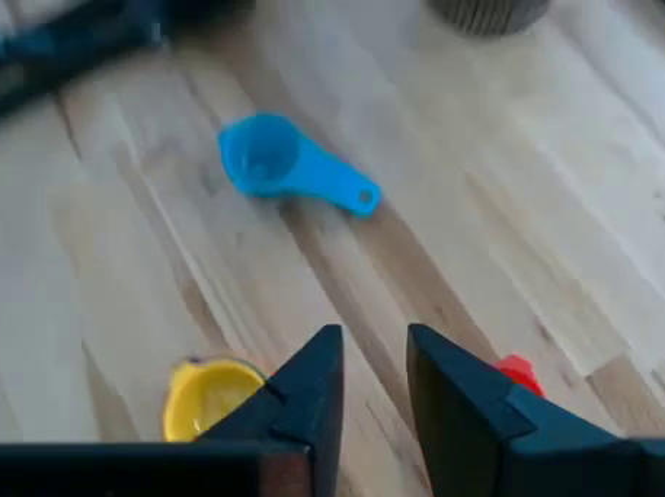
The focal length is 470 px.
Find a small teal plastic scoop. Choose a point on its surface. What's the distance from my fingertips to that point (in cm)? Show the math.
Where the fingertips would meet: at (380, 343), depth ≈ 10.9 cm
Small teal plastic scoop: at (275, 162), depth ≈ 40.5 cm
Forward = object depth − fingertip depth = 40.5 − 10.9 = 29.6 cm
Right of the fingertips ≈ -6.1 cm
Down from the fingertips ≈ -10.6 cm
Total distance = √(forward² + right² + down²) = √(29.6² + (-6.1)² + (-10.6)²) = 32.0 cm
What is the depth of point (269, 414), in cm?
6.3
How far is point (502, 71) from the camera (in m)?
0.430
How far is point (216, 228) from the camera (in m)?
0.409
